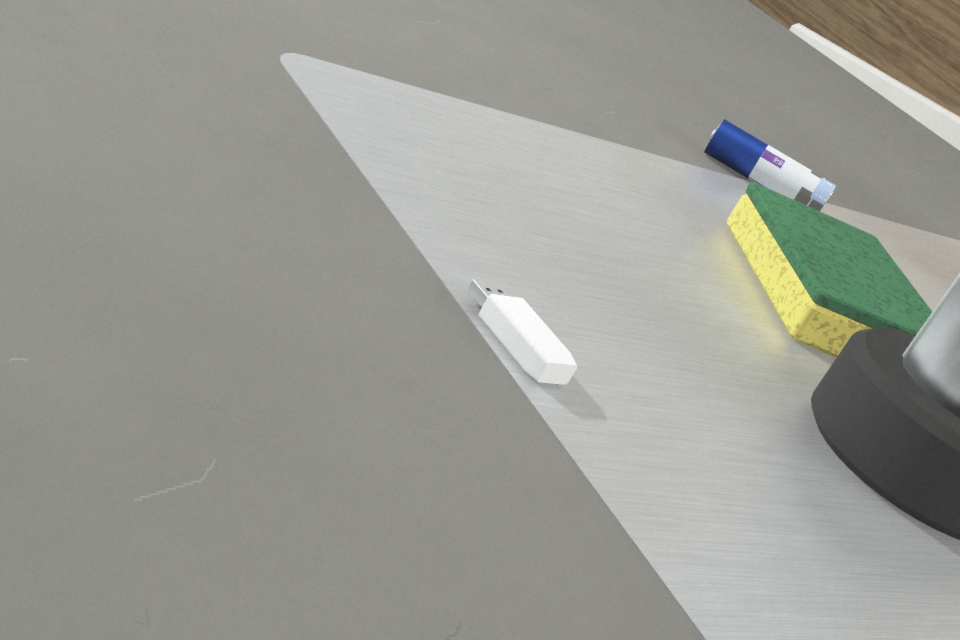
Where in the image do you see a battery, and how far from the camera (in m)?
(767, 166), 0.804 m

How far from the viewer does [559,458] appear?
44.4cm

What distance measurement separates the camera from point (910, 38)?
12.682 ft

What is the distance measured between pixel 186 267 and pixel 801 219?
0.354 m

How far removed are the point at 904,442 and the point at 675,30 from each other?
60.8 cm

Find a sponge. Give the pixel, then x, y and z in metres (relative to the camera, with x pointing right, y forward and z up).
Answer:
(822, 272), at (0.146, 0.642, 0.020)

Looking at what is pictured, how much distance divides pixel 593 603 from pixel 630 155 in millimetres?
397

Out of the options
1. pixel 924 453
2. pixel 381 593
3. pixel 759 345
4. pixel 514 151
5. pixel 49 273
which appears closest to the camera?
pixel 381 593

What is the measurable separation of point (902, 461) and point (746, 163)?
1.030ft

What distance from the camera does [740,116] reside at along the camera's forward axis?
940mm

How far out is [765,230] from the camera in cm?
68.3

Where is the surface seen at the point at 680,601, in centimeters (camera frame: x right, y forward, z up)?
(5.4, 40.6, -7.6)

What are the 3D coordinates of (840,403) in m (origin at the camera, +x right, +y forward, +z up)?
(0.130, 0.543, -0.030)

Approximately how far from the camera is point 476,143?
0.653 m

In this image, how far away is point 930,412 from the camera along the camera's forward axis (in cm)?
52.1

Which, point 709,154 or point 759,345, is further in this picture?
point 709,154

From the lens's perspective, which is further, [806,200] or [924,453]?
[806,200]

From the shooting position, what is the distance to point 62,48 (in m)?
0.530

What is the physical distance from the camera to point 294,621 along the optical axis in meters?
0.324
